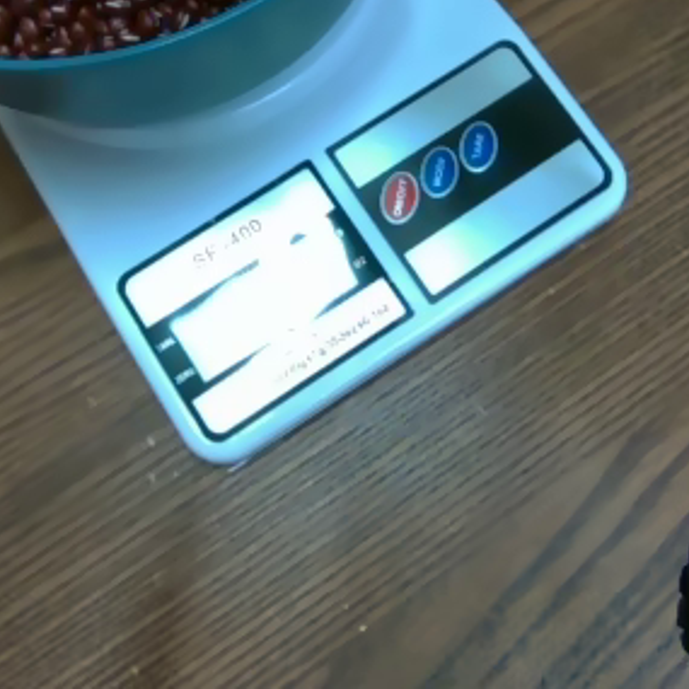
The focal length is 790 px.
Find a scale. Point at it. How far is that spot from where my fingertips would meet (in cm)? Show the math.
Where the fingertips would meet: at (325, 534), depth ≈ 9.5 cm
Scale: at (298, 226), depth ≈ 23.2 cm
Forward = object depth - fingertip depth = 23.2 - 9.5 = 13.7 cm
Right of the fingertips ≈ -0.9 cm
Down from the fingertips ≈ -4.3 cm
Straight-line distance = √(forward² + right² + down²) = √(13.7² + (-0.9)² + (-4.3)²) = 14.4 cm
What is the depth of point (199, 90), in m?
0.189
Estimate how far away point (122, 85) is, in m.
0.171
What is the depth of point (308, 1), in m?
0.175
